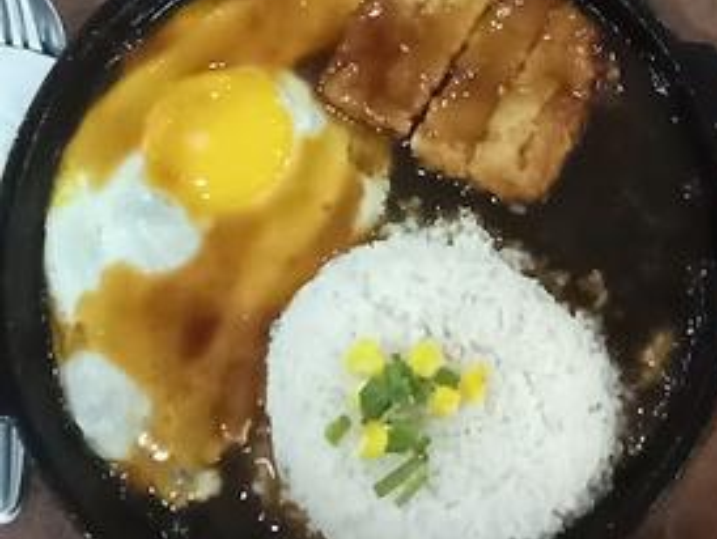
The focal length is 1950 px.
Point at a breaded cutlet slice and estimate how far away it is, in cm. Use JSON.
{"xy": [540, 108], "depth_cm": 63.3}
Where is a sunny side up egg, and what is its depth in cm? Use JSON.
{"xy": [202, 218], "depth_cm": 61.4}
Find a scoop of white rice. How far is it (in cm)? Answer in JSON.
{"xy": [472, 448], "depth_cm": 57.8}
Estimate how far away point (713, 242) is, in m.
0.614
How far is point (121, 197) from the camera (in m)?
0.614
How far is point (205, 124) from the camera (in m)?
0.618
